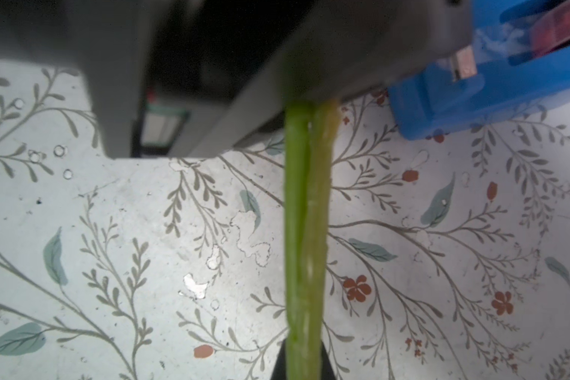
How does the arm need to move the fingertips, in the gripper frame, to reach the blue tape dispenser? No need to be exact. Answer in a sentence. The fingertips will meet the blue tape dispenser after a gripper-frame move of 10 cm right, 10 cm up and 6 cm forward.
